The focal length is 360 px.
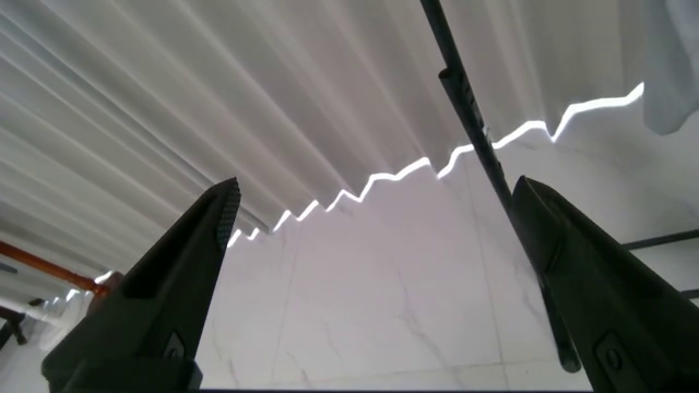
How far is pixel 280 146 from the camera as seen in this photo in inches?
56.79

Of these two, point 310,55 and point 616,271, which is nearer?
point 616,271

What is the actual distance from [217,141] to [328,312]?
80.6 centimetres

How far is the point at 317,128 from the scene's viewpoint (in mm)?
1378

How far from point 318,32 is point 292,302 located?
101.0 centimetres

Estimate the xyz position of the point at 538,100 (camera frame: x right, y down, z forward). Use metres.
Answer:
(0.662, -0.332, 1.210)

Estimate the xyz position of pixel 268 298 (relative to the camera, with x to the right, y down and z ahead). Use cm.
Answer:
(-33.8, 43.7, 152.2)

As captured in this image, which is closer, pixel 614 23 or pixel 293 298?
pixel 614 23

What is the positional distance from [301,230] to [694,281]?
4.336 feet

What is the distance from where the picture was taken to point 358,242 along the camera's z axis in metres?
1.423

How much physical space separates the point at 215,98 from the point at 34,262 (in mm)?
1828

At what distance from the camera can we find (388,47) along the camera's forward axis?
3.677 feet

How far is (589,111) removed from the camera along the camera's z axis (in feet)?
3.965

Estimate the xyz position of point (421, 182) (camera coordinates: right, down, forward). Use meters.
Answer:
(0.302, -0.059, 1.442)

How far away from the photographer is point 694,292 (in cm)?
79.2

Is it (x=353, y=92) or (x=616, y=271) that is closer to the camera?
(x=616, y=271)

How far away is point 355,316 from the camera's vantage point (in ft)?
4.062

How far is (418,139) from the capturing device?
1.363 meters

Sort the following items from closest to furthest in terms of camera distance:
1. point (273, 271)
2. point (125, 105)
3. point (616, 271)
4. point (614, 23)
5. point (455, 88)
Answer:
point (616, 271) → point (455, 88) → point (614, 23) → point (125, 105) → point (273, 271)

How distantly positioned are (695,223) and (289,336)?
126.8 cm

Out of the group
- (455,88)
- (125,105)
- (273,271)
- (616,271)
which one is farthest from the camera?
(273,271)

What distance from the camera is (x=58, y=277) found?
223.9 centimetres

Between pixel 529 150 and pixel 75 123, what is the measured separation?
67.89 inches
